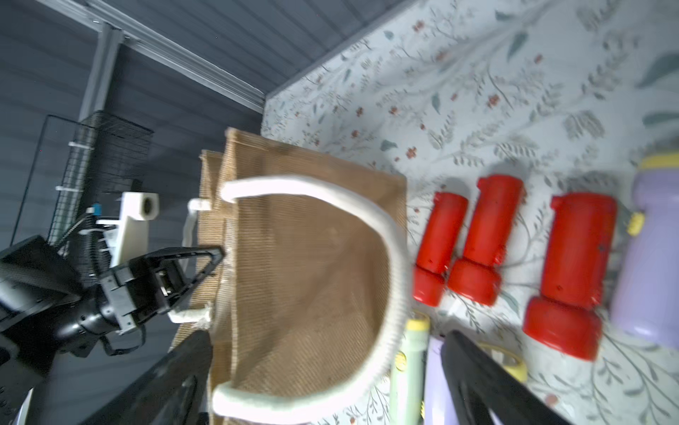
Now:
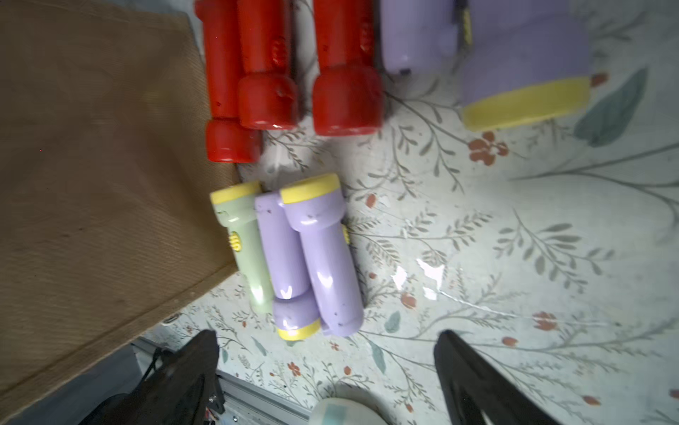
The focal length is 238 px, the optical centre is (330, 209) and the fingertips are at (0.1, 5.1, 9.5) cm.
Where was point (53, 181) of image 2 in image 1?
[333, 286]
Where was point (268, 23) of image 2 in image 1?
[498, 236]
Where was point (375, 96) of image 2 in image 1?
[594, 337]
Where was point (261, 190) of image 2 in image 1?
[430, 327]
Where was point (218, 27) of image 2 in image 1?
[445, 213]
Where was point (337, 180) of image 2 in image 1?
[525, 370]
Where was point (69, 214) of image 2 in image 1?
[333, 310]
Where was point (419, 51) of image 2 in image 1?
[663, 337]
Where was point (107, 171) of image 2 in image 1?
[350, 283]
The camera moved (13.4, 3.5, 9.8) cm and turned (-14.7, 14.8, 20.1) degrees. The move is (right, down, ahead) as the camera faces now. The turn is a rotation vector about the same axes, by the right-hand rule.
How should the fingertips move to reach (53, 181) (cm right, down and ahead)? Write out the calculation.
In image 1: (333, 286)
Lens distortion: small
Corrected for the turn = (333, 286) rotated by (14.7, -14.8, -20.1) degrees = (288, 229)
Parallax in x = 288 - 53 = 235 px
Pixels from centre = 288 - 330 = -42 px
Depth = (focal length × move right - pixels from centre × move ahead) / parallax = (238 × 13.4 - (-42) × 9.8) / 235 = (3189.2 - (-411.6)) / 235 = 3600.8 / 235 = 15.3 cm
Right of the camera ≈ -17.8 cm
Down from the camera ≈ -1.6 cm
Offset = (right, down, depth) - fingertips = (-17.8, -1.6, 15.3) - (0.1, 5.1, 9.5) = (-17.9, -6.7, 5.8) cm
Would the fingertips close on that exact spot? no
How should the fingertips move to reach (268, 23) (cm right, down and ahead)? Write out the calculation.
In image 1: (498, 236)
Lens distortion: small
Corrected for the turn = (498, 236) rotated by (14.7, -14.8, -20.1) degrees = (412, 132)
Parallax in x = 412 - 268 = 144 px
Pixels from centre = 412 - 330 = 82 px
Depth = (focal length × move right - pixels from centre × move ahead) / parallax = (238 × 13.4 - 82 × 9.8) / 144 = (3189.2 - 803.6) / 144 = 2385.6 / 144 = 16.6 cm
Right of the camera ≈ -4.3 cm
Down from the camera ≈ -12.0 cm
Offset = (right, down, depth) - fingertips = (-4.3, -12.0, 16.6) - (0.1, 5.1, 9.5) = (-4.4, -17.1, 7.1) cm
Would the fingertips close on that exact spot? no
